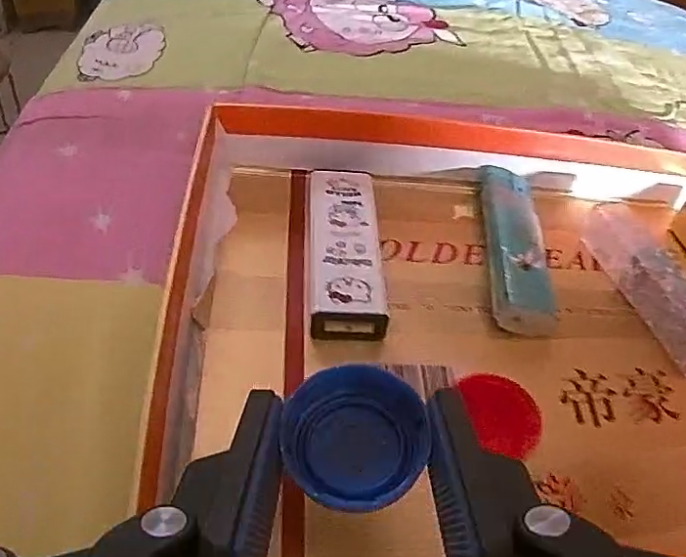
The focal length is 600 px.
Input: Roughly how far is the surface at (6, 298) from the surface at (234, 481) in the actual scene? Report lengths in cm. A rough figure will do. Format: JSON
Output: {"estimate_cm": 15}
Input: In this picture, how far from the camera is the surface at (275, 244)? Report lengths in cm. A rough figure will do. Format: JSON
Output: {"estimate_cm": 22}
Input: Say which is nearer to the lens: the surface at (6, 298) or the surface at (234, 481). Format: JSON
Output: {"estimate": "surface at (234, 481)"}
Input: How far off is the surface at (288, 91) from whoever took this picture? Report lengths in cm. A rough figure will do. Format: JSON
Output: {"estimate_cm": 30}
